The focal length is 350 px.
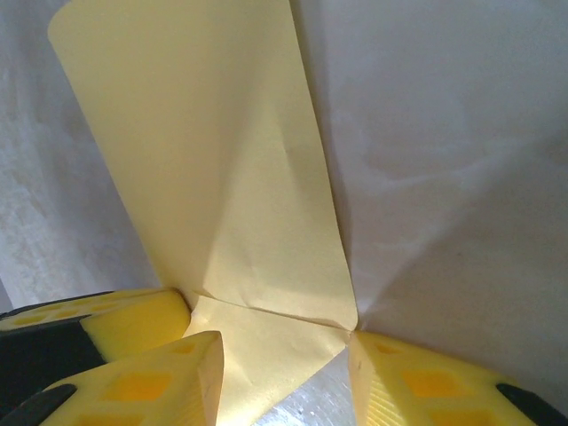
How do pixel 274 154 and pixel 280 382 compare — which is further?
pixel 280 382

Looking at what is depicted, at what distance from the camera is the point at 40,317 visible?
0.12 m

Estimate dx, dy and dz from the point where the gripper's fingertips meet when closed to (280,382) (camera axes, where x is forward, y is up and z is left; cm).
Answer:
(3.0, -2.3, 0.2)

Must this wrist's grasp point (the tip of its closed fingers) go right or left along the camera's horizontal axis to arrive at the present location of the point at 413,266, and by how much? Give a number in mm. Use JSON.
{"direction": "right", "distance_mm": 27}

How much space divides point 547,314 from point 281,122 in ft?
0.22

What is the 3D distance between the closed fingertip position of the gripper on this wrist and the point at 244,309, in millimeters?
32

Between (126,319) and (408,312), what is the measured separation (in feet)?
0.31

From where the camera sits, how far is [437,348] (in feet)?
0.26

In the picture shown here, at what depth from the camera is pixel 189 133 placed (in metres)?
0.11

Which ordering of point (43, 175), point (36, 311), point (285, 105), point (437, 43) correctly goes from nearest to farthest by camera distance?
1. point (437, 43)
2. point (285, 105)
3. point (36, 311)
4. point (43, 175)

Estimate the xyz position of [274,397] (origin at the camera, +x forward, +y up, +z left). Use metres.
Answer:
(0.129, -0.067, 0.004)

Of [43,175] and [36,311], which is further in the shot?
[43,175]

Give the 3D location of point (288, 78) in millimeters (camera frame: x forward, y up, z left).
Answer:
(79, 31, -1)

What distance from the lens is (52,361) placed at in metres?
0.11

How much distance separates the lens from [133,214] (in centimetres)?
15.1

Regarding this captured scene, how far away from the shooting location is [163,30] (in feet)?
0.33

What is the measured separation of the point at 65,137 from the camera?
17.1 cm

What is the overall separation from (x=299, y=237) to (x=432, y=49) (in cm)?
5.3

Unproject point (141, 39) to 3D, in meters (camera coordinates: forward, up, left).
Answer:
(0.107, 0.055, 0.044)

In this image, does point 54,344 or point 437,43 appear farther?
point 54,344

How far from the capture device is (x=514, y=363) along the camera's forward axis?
0.07 m

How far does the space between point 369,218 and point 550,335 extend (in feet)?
0.13

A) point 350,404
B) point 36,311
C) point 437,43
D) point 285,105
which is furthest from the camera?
point 36,311

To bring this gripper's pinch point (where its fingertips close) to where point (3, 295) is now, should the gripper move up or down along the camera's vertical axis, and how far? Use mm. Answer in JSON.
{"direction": "down", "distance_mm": 80}

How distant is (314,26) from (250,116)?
0.090 feet

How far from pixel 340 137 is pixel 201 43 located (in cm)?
4.7

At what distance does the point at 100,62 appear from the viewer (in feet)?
0.42
